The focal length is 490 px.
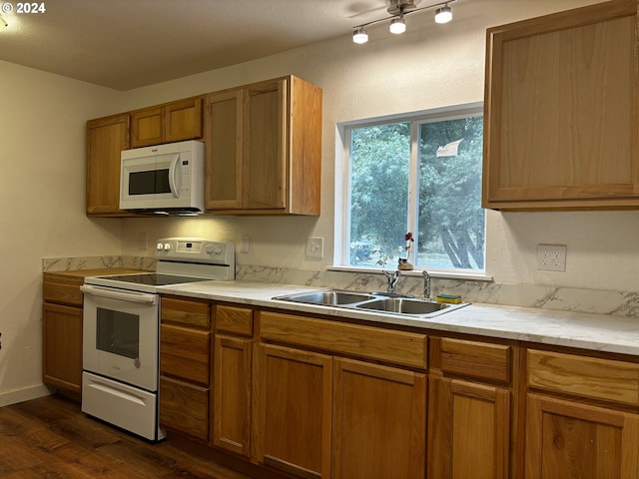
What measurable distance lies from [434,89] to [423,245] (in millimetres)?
811

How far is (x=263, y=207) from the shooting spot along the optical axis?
2736 mm

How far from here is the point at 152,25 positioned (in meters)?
2.70

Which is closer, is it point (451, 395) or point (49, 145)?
point (451, 395)

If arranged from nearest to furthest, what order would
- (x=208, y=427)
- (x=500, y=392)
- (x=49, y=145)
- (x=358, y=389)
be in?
1. (x=500, y=392)
2. (x=358, y=389)
3. (x=208, y=427)
4. (x=49, y=145)

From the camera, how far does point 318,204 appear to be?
113 inches

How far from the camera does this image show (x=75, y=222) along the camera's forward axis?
3.76 meters

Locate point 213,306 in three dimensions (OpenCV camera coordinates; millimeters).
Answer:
(-542, 344, 2502)

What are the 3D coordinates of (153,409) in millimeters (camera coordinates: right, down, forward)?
(-922, 944, 2721)

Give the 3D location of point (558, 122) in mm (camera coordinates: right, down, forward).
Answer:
(899, -441, 1844)

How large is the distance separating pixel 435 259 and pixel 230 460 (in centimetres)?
149

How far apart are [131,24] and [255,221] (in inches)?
52.0

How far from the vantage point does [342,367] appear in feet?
6.70

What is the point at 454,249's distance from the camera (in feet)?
8.30

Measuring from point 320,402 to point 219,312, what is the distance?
702mm

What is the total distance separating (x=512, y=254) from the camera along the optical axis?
7.43ft

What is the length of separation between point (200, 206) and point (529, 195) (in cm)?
190

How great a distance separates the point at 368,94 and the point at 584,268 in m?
1.41

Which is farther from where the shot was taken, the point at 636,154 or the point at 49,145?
the point at 49,145

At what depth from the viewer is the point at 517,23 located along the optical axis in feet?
6.29

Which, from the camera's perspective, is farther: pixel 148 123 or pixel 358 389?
pixel 148 123

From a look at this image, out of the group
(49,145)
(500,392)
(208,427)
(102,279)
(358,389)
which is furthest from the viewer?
(49,145)

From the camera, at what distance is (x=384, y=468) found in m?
1.94
